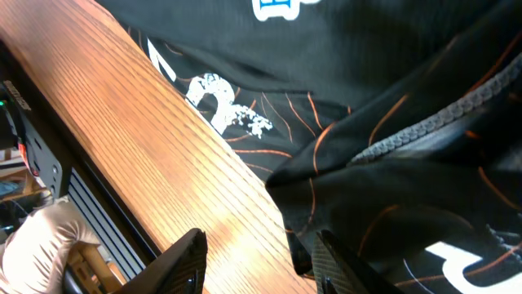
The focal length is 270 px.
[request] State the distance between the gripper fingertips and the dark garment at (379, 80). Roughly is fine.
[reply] 0.07 m
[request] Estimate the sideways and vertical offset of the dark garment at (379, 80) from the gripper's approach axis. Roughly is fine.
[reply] 0.04 m right, 0.06 m up
